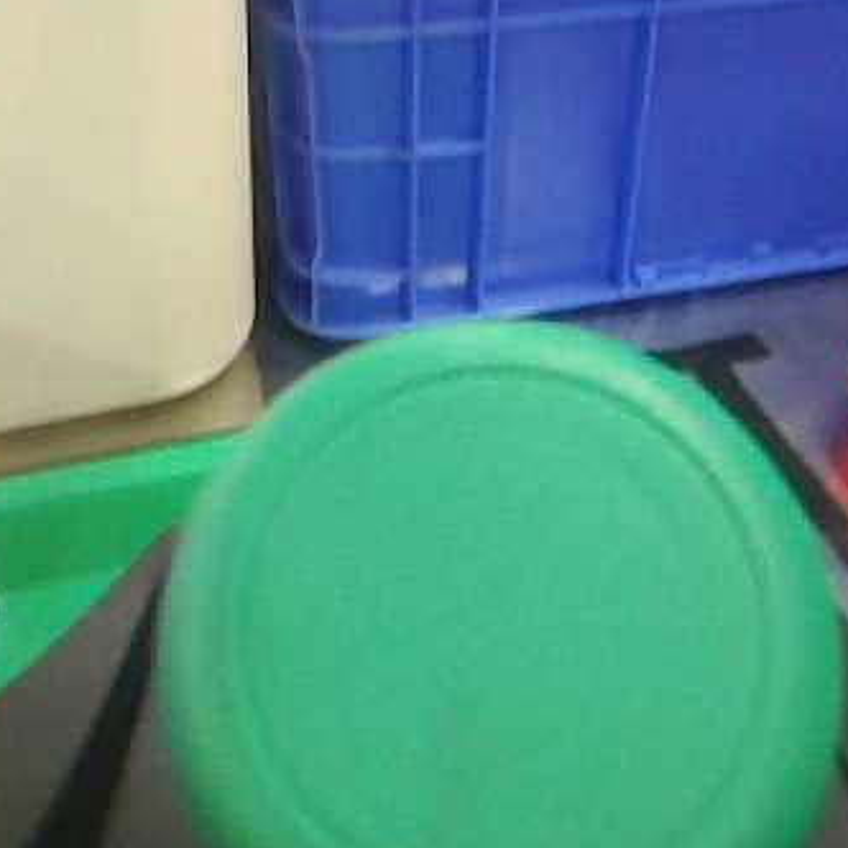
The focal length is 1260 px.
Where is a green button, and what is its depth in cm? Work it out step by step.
Pixel: (501, 639)
Edge pixels: (162, 637), (836, 637)
Apparent size = 836 - 162 = 674 px
Actual size ≈ 3.8 cm
Distance = focal length · actual size / apparent size = 1260 · 3.8 / 674 = 7.1 cm
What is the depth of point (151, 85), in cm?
39.9
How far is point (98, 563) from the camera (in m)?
0.404
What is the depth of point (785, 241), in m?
0.558
